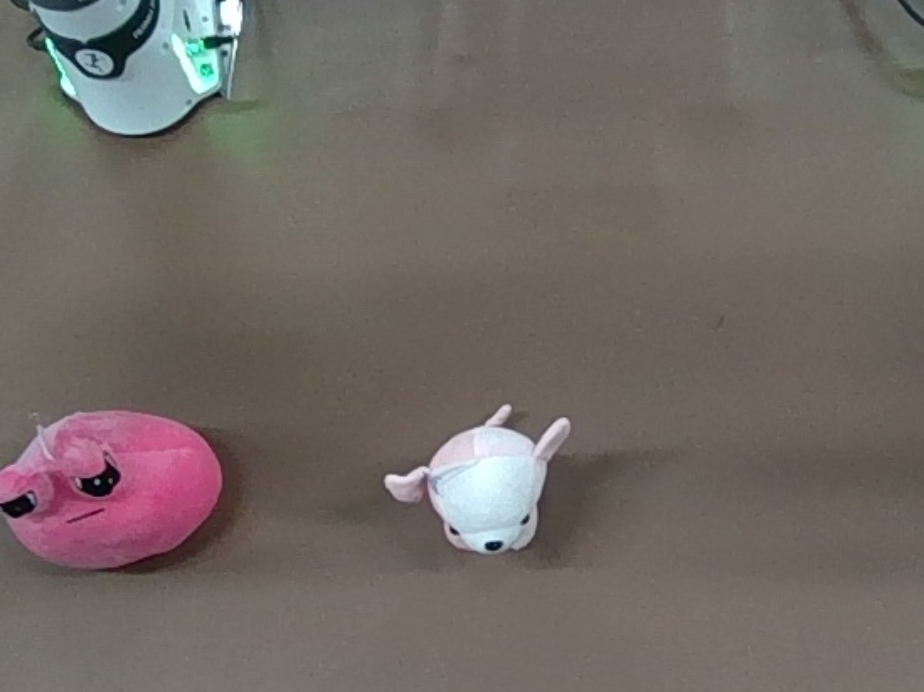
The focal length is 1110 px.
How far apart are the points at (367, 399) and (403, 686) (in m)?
0.31
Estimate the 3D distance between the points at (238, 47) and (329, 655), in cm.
75.5
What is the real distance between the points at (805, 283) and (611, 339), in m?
0.22
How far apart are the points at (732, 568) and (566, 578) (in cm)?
16.5
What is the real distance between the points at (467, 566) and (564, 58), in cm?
62.4
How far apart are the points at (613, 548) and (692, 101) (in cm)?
54.4
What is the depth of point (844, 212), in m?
1.24
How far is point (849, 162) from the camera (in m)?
1.27
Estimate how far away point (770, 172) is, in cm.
126.6
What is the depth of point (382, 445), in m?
1.15
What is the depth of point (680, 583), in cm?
109.7
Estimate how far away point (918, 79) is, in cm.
131.0
